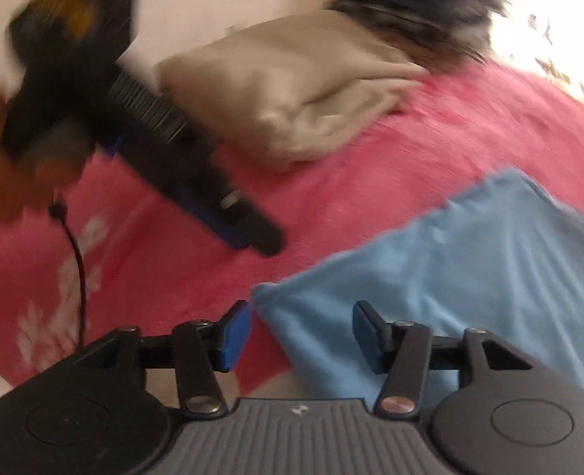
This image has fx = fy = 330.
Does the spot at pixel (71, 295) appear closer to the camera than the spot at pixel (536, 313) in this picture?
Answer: nope
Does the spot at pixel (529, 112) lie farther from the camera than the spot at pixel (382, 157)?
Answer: yep
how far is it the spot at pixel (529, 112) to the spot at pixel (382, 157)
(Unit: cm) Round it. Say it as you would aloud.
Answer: thirty-five centimetres
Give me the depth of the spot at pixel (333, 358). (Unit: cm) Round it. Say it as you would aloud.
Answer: sixteen centimetres
